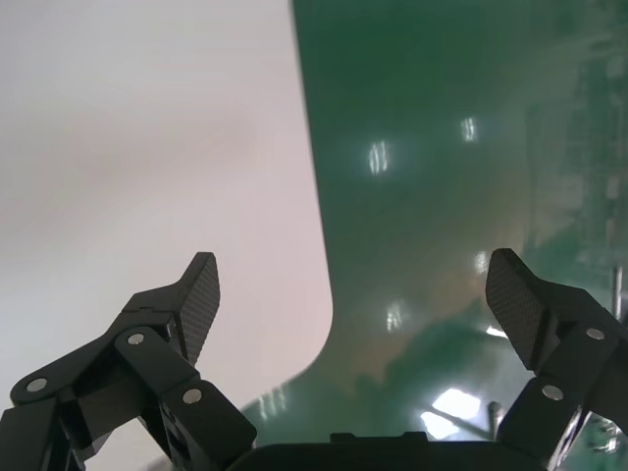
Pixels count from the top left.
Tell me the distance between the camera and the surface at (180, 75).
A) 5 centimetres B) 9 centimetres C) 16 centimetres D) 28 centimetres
D
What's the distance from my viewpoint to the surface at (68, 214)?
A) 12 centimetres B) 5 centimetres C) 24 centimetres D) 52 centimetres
C
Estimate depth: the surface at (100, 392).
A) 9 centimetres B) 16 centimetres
A
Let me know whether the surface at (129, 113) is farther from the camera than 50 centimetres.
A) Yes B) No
B
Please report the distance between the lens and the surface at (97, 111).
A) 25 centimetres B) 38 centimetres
A
